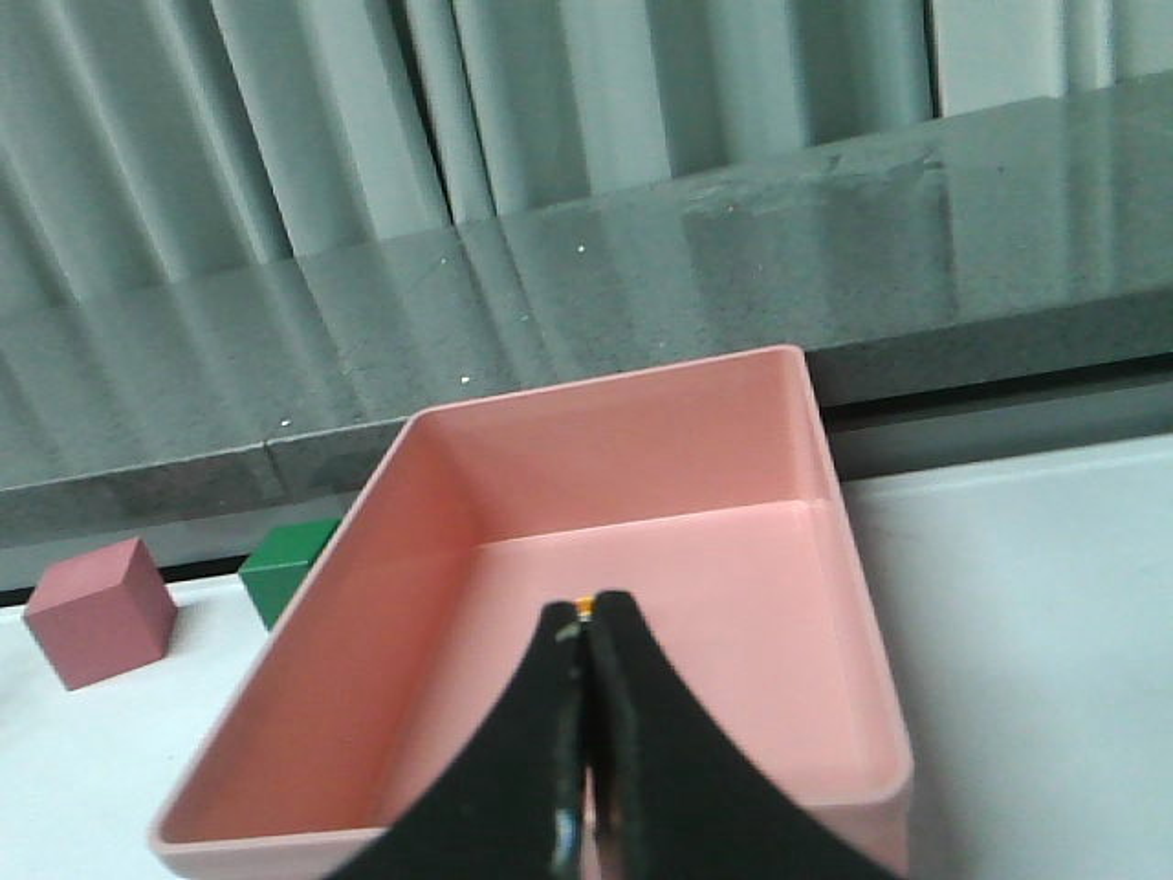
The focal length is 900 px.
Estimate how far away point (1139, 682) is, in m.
0.377
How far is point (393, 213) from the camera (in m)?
1.169
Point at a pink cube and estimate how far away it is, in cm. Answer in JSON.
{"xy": [99, 613], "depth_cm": 55.0}
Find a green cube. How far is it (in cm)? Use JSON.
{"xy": [279, 563], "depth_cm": 54.5}
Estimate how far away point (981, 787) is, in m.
0.351
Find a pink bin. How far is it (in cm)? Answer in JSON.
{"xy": [679, 484], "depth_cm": 55.8}
